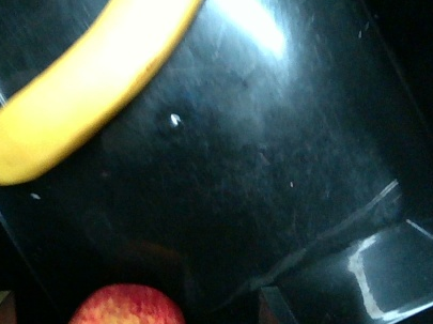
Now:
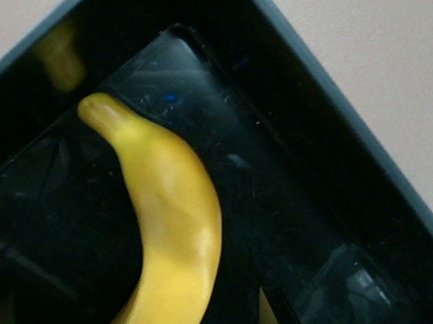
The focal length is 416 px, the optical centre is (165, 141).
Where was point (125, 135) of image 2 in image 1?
out of view
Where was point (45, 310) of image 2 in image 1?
[23, 42]
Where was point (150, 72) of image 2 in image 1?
out of view
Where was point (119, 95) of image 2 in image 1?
out of view
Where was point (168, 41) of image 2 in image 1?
out of view
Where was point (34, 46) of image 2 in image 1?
out of view
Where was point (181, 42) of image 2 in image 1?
out of view
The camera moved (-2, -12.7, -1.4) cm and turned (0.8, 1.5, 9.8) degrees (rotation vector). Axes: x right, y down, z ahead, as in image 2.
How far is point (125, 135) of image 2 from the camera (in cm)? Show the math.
In image 1: out of view, so can't triangulate
Estimated depth: about 19.5 cm
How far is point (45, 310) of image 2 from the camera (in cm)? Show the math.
In image 1: (23, 42)
Lens distortion: small
Without the rotation = (23, 42) rotated by (-0.8, -1.5, -9.8) degrees = (-3, 74)
Shift in y = 74 - 310 = -236 px
Pixels from centre = 74 - 141 = -67 px
Depth = (focal length * move down - pixels from centre * move ahead) / shift = (416 * (-12.7) - (-67) * (-1.4)) / (-236) = (-5283.2 - 93.8) / (-236) = -5377 / (-236) = 22.8 cm
